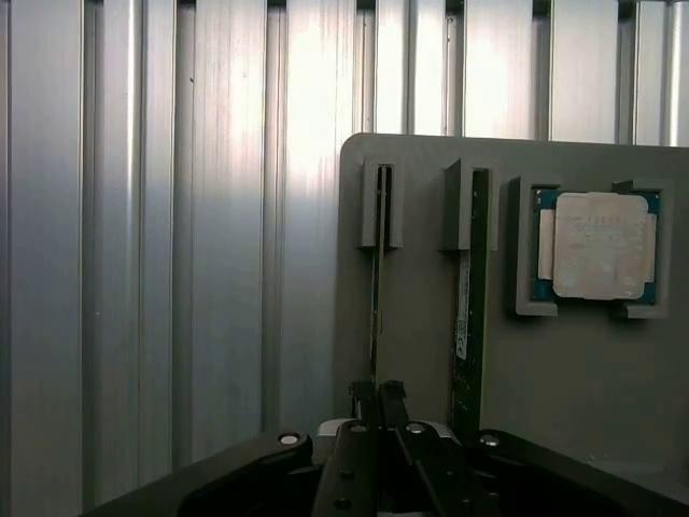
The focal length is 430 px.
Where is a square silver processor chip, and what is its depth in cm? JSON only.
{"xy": [599, 257], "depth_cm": 17.1}
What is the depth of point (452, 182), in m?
0.17
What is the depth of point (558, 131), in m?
0.19
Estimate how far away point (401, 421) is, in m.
0.11
